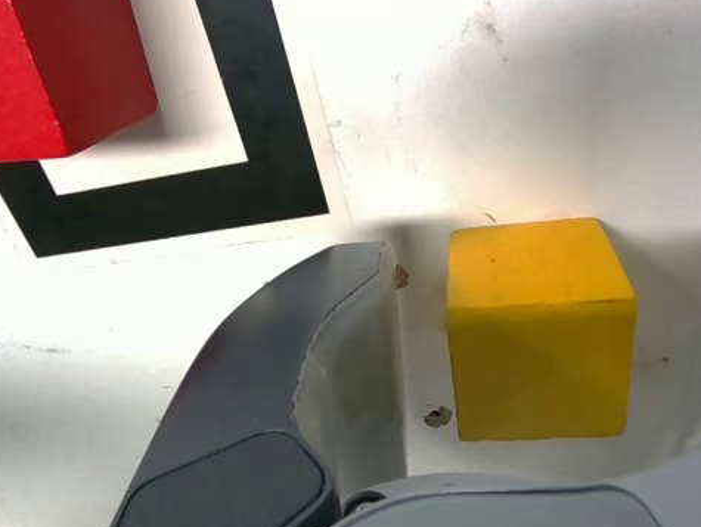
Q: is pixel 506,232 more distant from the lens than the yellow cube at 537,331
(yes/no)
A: yes
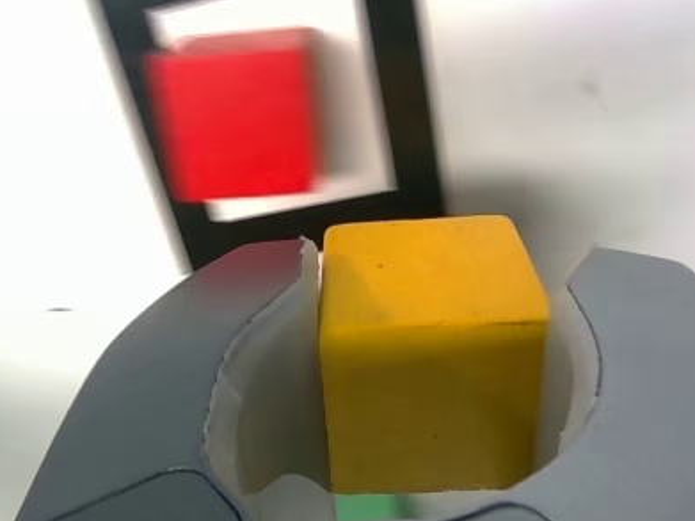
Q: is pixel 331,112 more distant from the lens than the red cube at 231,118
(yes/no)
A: yes
